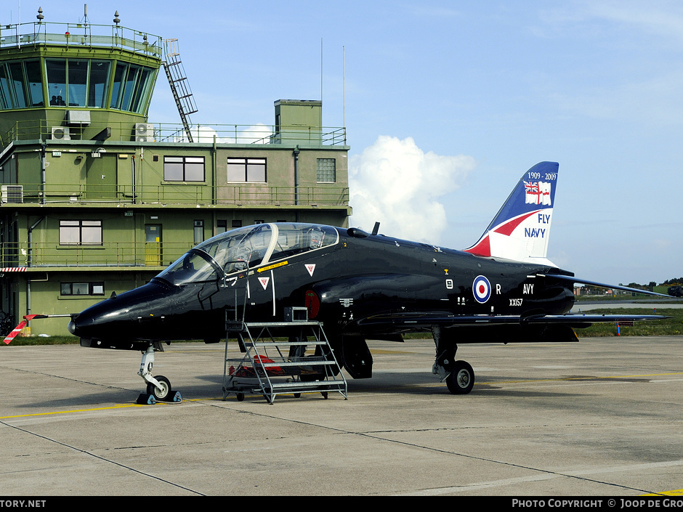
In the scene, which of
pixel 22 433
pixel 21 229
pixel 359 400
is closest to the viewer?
pixel 22 433

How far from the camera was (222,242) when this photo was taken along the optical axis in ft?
51.1

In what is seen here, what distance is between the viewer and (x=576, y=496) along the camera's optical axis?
7.33 meters

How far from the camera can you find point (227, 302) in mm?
15135

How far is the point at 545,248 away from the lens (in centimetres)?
2156

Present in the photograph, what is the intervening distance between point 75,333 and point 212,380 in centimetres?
760

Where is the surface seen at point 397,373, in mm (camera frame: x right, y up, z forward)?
(1677, -3507, 22915)

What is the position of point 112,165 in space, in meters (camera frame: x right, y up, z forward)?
(-13.99, 5.50, 46.69)

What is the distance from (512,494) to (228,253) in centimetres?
917

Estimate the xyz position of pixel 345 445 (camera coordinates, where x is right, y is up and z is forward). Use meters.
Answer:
(0.05, -2.54, 10.31)

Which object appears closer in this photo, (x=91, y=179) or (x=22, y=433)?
(x=22, y=433)

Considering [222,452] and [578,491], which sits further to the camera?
[222,452]

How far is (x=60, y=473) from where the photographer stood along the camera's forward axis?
8.67 m

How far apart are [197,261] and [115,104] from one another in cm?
3521

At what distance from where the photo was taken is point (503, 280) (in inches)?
747

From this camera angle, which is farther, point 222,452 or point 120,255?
point 120,255

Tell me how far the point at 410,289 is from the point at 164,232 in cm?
3268

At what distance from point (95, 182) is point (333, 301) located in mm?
34302

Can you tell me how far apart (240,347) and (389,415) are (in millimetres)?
3550

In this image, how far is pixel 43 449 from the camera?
10.2 meters

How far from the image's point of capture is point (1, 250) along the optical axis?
156ft

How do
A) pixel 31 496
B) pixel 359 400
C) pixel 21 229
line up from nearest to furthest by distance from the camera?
pixel 31 496
pixel 359 400
pixel 21 229

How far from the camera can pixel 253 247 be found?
1561cm
